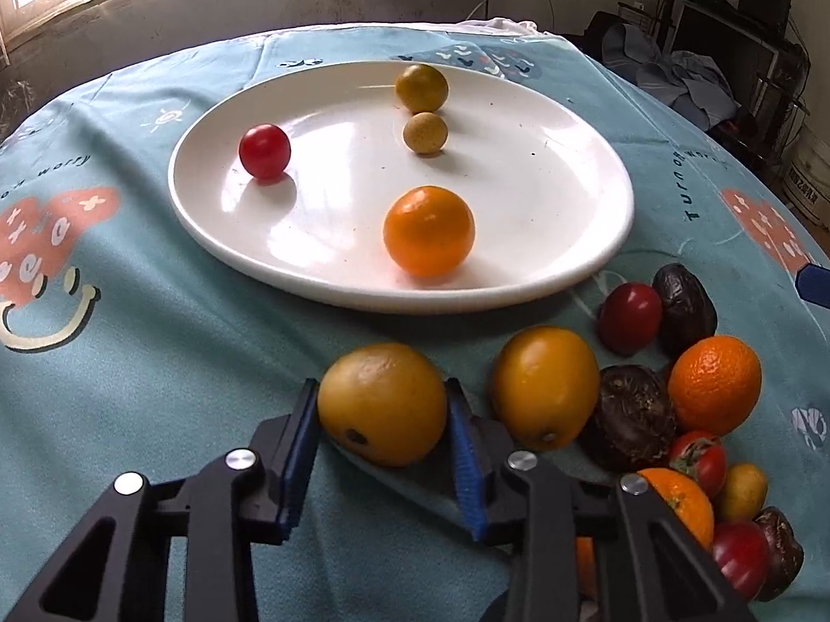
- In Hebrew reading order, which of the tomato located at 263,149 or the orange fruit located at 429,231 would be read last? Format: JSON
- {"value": "the tomato"}
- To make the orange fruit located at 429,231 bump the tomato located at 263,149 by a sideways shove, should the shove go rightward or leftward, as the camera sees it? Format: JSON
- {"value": "leftward"}
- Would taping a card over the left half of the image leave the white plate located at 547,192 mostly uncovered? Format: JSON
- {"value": "yes"}
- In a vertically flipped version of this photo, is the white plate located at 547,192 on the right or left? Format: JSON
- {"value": "right"}
